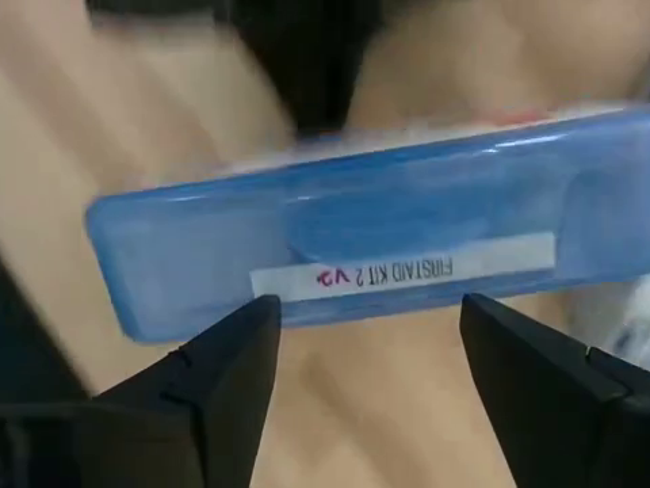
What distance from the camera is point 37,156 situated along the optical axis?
257mm

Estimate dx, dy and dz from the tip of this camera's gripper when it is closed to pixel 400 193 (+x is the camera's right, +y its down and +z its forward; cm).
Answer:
(0.5, -3.1, 0.3)

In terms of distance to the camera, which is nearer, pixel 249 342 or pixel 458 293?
pixel 249 342

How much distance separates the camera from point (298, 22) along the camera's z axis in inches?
6.75

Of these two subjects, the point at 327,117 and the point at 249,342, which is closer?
the point at 249,342

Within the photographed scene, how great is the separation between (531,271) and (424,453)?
0.493 feet

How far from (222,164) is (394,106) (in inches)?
3.97

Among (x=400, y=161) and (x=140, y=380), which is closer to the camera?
(x=140, y=380)

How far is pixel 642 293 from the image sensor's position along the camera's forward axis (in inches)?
7.10

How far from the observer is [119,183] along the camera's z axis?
25.2 cm

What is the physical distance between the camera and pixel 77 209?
0.829 feet

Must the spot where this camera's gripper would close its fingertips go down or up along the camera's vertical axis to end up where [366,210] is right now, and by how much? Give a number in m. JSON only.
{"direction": "up", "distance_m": 0.027}

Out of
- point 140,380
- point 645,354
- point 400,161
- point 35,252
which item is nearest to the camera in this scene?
point 140,380

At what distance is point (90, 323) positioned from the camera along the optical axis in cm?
24.6

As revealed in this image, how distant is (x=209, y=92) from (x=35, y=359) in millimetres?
174

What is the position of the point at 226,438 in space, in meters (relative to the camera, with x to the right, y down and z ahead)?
(-0.016, 0.031, 0.070)

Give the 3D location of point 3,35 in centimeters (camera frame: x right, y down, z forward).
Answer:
(-19.1, -12.3, 26.5)

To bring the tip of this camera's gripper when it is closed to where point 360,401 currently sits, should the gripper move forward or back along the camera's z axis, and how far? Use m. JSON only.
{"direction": "forward", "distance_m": 0.124}

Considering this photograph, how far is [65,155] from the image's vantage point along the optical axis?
10.07 inches

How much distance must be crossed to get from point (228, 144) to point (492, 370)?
200 mm

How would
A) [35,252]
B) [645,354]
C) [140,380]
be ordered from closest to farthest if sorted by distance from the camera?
1. [140,380]
2. [645,354]
3. [35,252]

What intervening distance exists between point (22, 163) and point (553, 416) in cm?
29.2

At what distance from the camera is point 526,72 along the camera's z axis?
9.41 inches

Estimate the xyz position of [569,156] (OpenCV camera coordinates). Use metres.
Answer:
(0.062, -0.022, 0.110)

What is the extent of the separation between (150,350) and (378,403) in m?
0.126

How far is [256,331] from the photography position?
0.277 ft

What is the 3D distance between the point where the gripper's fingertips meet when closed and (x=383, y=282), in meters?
0.013
